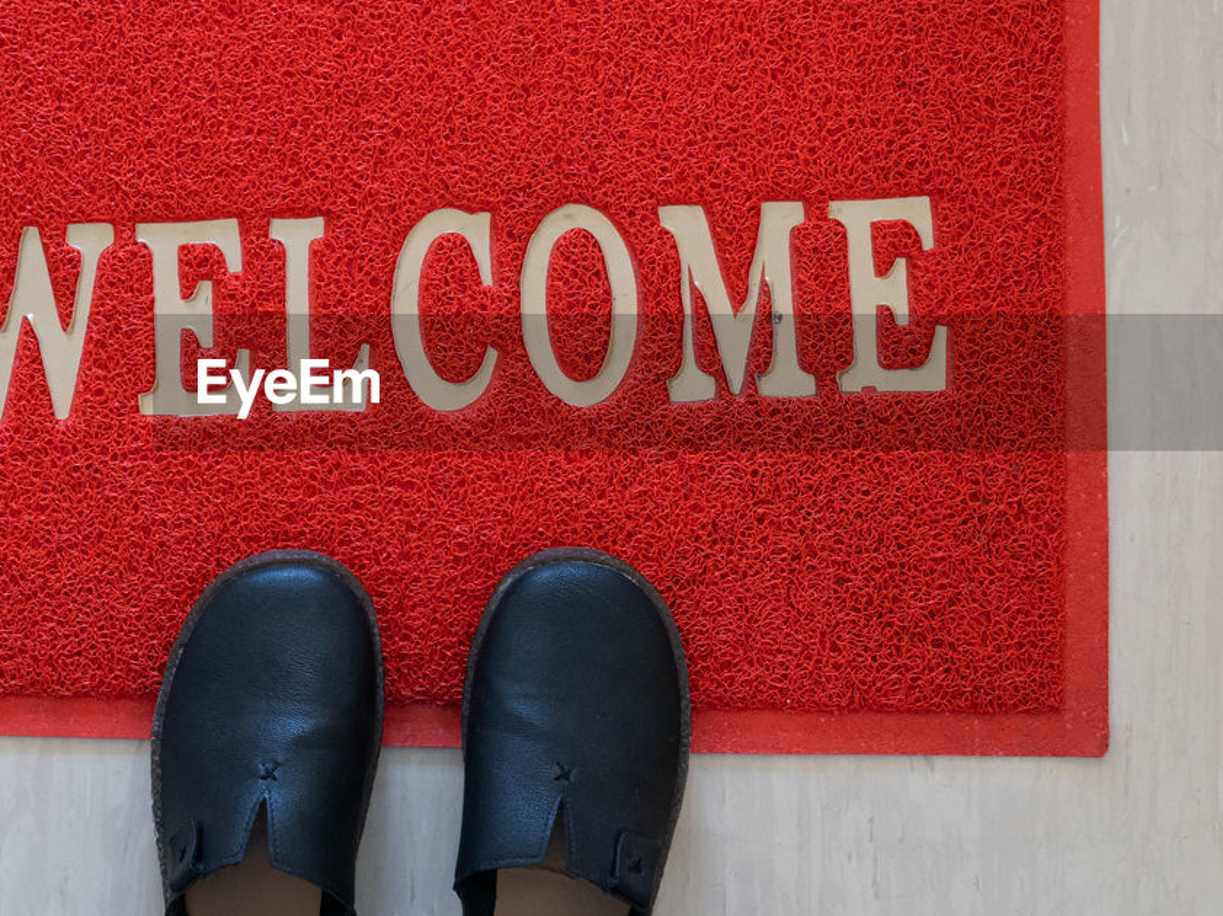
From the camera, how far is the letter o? 0.609 meters
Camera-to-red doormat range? 0.608 meters
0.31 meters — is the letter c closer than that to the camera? no
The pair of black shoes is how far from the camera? 0.587 meters
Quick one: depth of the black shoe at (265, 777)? 0.588 meters
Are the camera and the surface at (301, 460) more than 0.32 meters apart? yes
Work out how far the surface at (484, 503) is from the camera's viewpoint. 0.607 meters
